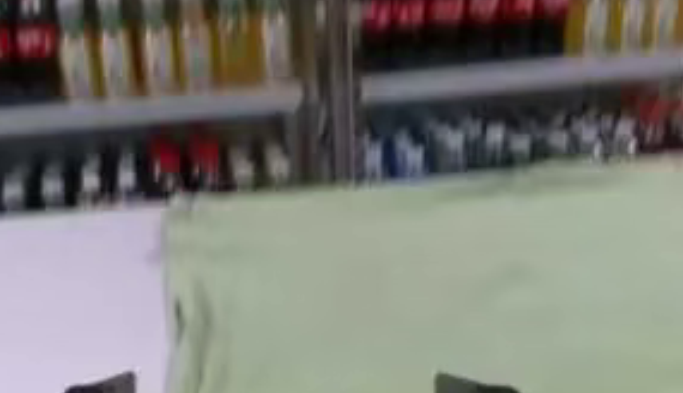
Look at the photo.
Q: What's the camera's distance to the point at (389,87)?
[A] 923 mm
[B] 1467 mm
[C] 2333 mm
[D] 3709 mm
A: B
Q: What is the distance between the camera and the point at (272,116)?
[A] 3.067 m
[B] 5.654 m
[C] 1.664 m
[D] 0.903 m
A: C
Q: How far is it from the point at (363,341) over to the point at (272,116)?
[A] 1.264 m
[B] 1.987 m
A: A
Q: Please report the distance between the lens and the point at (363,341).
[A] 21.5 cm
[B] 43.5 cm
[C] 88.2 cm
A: B
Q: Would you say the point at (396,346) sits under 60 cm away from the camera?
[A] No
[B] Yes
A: B
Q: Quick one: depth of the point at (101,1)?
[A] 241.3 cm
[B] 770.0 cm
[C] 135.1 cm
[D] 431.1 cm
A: C
